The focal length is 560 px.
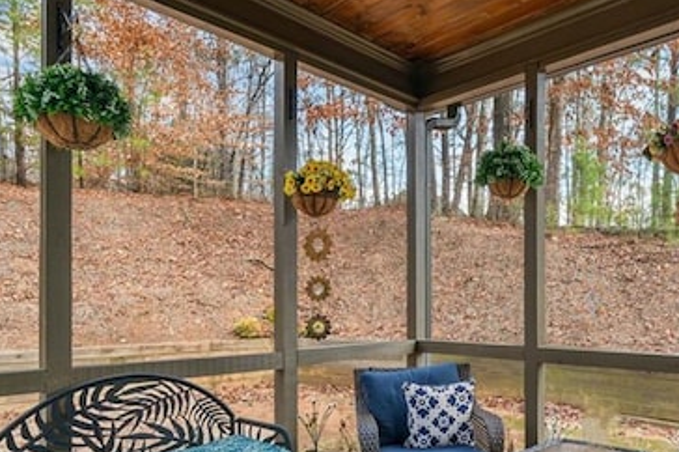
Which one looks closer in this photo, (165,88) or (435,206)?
(165,88)

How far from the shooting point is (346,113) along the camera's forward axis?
4154 millimetres

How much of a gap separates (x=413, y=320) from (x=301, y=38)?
83.1 inches

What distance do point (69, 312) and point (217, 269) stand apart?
0.77 metres

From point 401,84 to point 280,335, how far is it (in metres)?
2.14

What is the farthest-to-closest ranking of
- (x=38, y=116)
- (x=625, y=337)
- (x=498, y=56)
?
(x=498, y=56), (x=625, y=337), (x=38, y=116)

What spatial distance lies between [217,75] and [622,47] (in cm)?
241

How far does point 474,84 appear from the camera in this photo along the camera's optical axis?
13.4ft

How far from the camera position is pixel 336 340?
385 cm

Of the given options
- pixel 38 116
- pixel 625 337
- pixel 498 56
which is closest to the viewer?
pixel 38 116

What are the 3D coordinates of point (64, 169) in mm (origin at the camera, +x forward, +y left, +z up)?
(2887, 1227, 239)

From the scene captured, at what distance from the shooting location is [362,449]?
3.05 metres

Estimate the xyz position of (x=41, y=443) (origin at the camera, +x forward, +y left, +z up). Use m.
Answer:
(2.64, 1.29, -0.97)

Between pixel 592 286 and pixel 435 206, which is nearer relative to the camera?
pixel 592 286

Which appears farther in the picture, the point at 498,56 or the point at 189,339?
the point at 498,56

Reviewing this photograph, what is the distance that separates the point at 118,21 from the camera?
10.6ft

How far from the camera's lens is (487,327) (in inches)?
152

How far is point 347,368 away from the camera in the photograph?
388cm

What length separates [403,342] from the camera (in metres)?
4.17

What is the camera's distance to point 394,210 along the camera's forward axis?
4.30 m

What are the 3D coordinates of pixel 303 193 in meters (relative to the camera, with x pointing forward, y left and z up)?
(3.39, 0.19, 0.18)

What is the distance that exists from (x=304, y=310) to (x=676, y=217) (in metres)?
2.31

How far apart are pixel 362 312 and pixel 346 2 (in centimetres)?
203
